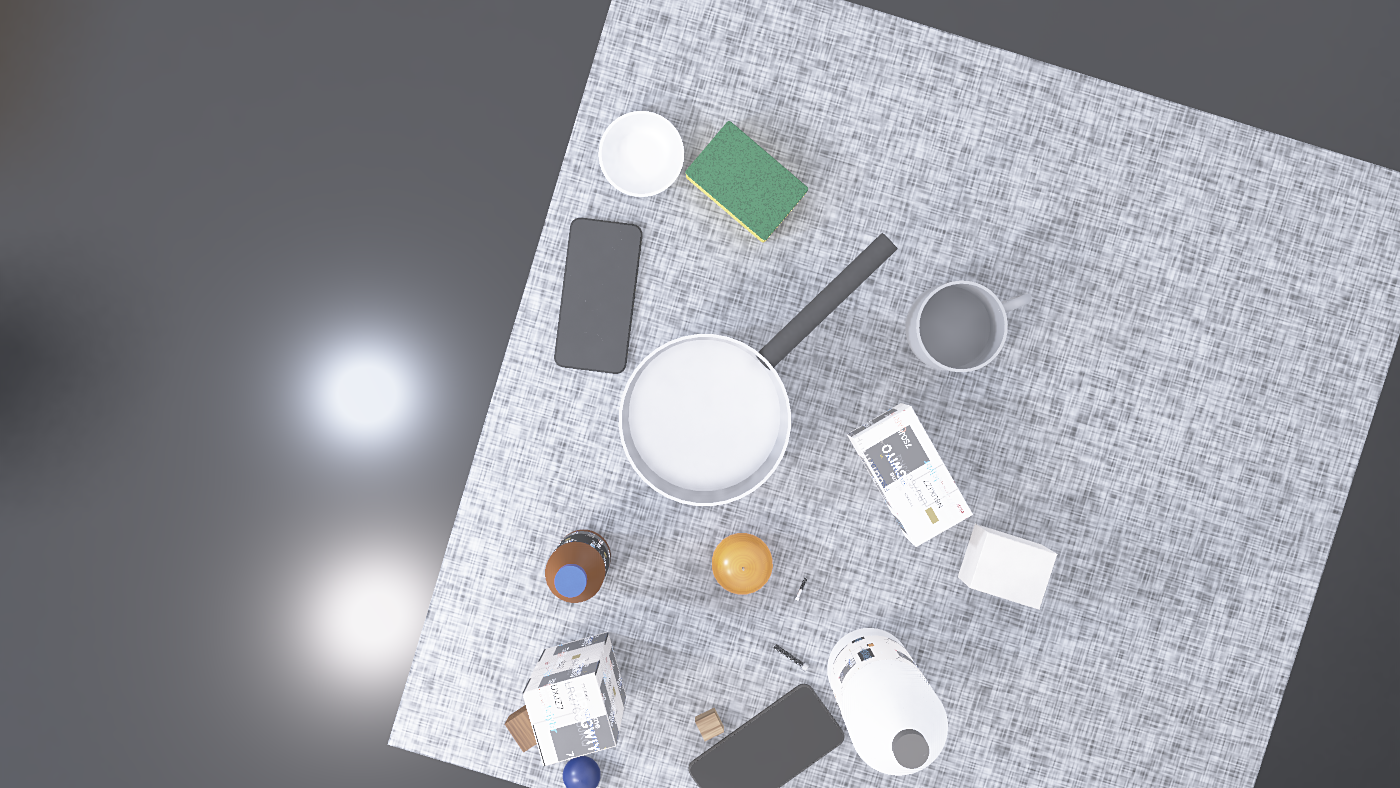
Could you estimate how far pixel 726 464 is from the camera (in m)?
1.540

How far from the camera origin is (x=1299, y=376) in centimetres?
154.1

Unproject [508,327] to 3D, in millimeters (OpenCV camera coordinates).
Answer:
(-285, -99, 2192)

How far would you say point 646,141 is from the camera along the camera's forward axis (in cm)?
152.8

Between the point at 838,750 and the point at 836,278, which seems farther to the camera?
the point at 838,750

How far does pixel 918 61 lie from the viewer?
1529 mm

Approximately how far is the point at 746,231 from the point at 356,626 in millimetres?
1019

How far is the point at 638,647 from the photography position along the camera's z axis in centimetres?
155.1

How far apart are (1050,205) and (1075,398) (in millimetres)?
203

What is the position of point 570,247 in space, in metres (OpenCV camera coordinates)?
(-0.134, -0.152, 1.527)

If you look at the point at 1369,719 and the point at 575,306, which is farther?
the point at 1369,719

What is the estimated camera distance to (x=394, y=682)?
221.1cm

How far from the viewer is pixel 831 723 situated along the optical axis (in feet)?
5.071

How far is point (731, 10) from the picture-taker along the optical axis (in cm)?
152.7

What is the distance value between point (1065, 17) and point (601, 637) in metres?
1.222

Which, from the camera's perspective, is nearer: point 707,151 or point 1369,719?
point 707,151

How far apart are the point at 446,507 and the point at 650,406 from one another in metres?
0.756
